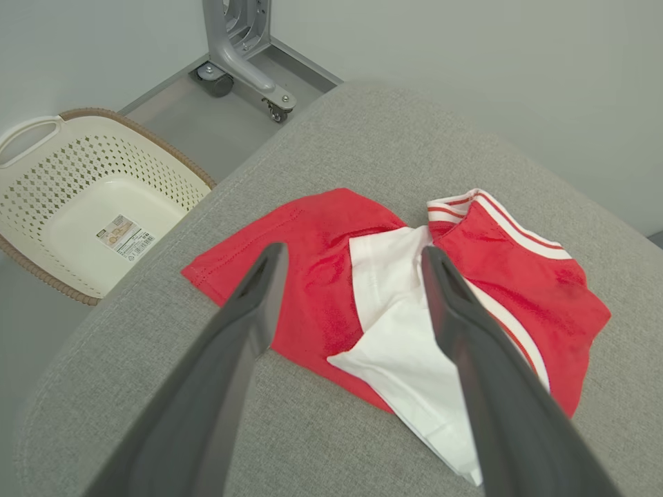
Looking through the camera, point (x=117, y=99) is about 55.5 centimetres away.
The estimated distance from the garment at (x=517, y=276) to the cream perforated plastic basket at (x=26, y=208) is 63.8 centimetres.
Relative to the camera, the cream perforated plastic basket at (x=26, y=208) sits at a depth of 48.9 centimetres.
